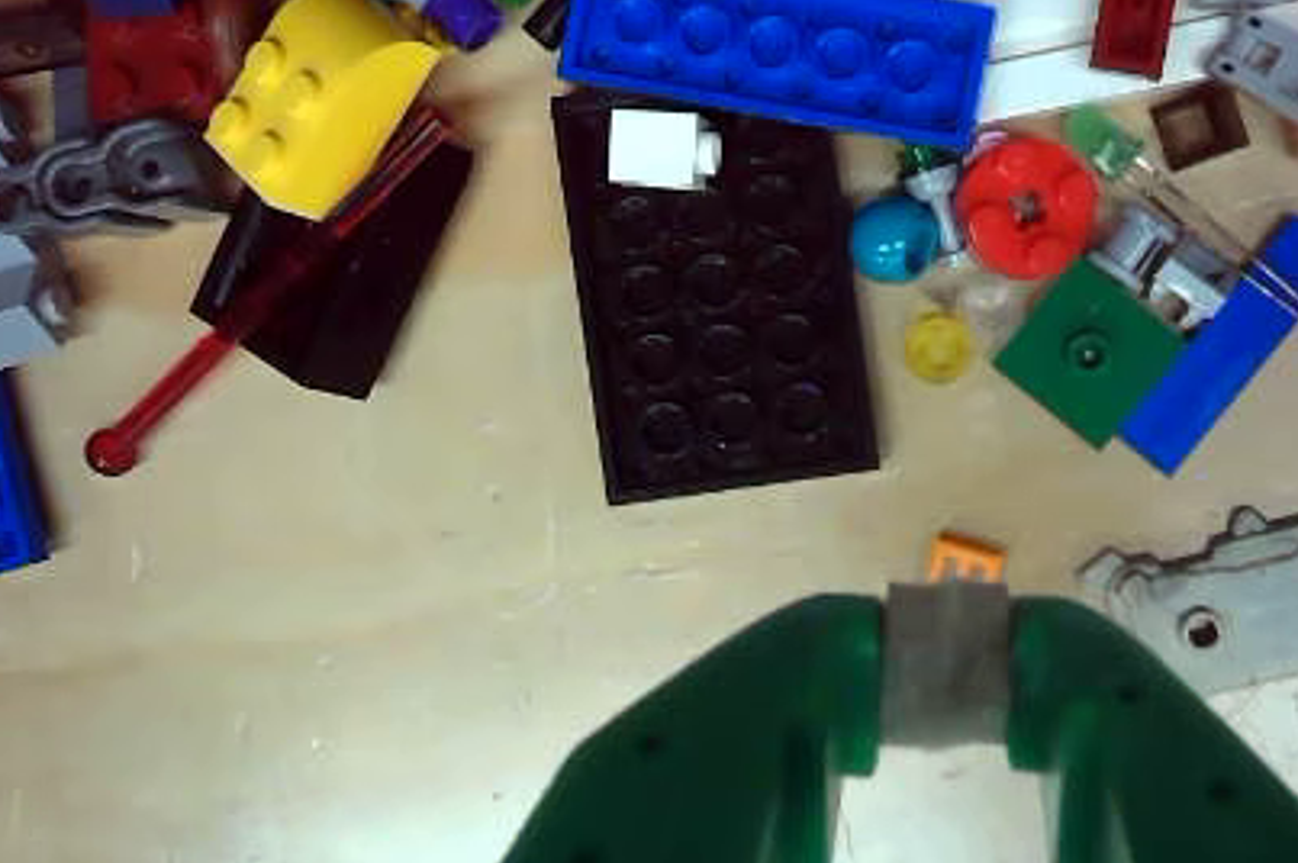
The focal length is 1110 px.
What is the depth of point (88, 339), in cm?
22.9
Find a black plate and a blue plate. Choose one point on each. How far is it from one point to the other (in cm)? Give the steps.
Black plate: at (713, 297), depth ~ 19.9 cm
Blue plate: at (781, 43), depth ~ 19.0 cm
Gap in the image plane ~ 4.4 cm
Depth gap = 19.9 - 19.0 = 0.9 cm
Total distance = sqrt(gap in the image plane**2 + depth gap**2) = sqrt(4.4**2 + 0.9**2) = 4.5 cm
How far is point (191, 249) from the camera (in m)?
0.225
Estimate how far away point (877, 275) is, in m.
0.192
